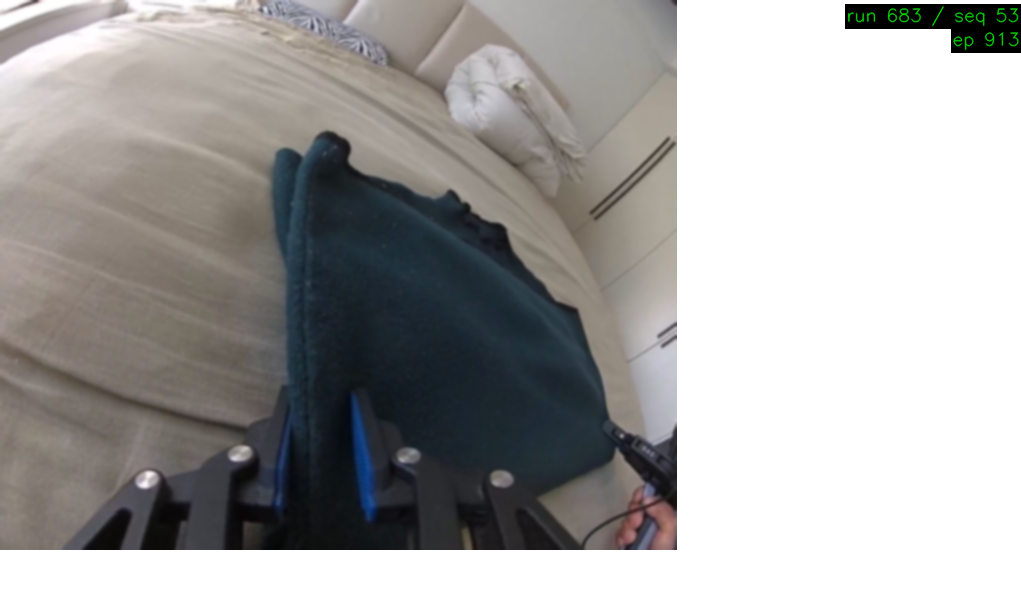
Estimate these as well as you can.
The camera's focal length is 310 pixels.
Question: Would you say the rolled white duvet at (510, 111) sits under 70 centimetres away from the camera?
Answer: no

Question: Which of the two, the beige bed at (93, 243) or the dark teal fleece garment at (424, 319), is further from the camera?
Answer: the dark teal fleece garment

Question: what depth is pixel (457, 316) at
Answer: 18.6 centimetres

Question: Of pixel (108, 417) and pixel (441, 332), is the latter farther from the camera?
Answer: yes

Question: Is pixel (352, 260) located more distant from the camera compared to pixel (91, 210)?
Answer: yes

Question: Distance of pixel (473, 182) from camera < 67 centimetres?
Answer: yes

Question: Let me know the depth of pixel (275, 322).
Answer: 13.0 centimetres

